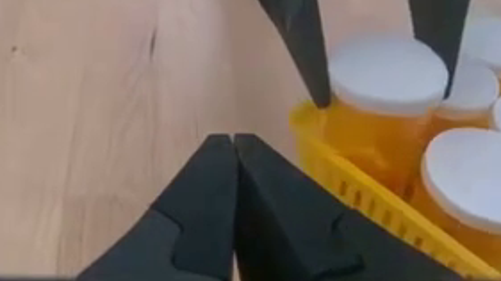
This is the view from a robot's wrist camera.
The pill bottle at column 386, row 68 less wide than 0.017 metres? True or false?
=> False.
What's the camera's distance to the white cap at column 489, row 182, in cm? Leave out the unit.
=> 21.6
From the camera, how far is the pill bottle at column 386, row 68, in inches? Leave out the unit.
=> 9.3
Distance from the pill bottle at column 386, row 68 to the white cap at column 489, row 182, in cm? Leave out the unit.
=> 5.7
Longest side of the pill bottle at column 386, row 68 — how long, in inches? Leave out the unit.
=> 2.3
